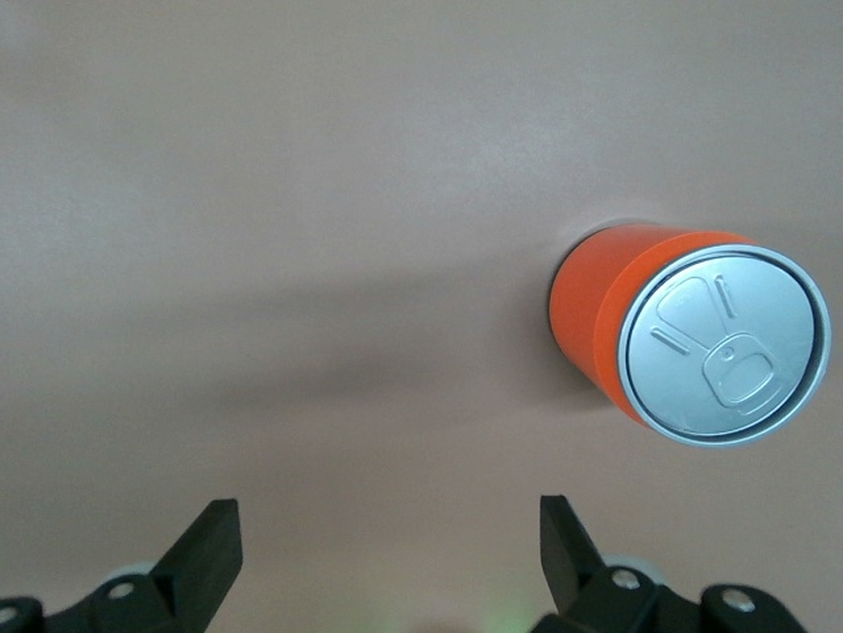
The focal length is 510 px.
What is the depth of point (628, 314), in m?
0.392
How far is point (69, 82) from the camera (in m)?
0.549
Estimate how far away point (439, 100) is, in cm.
54.9
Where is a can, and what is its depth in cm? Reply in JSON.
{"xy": [701, 329], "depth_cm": 39.2}
